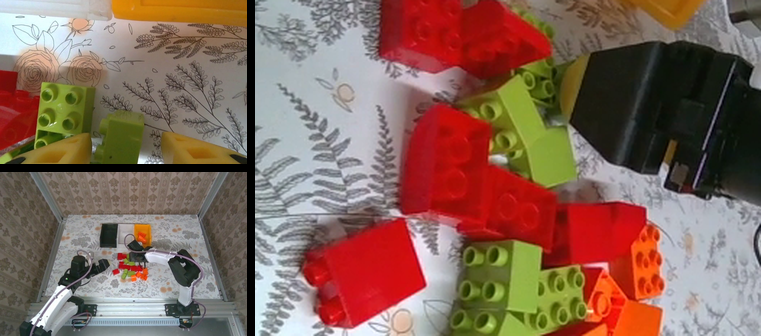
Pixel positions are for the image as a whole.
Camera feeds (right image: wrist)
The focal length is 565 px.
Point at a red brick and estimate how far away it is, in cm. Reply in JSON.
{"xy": [367, 270], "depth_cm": 21.5}
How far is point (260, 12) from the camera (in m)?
0.211
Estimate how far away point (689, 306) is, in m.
0.439
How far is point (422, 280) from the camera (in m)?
0.234
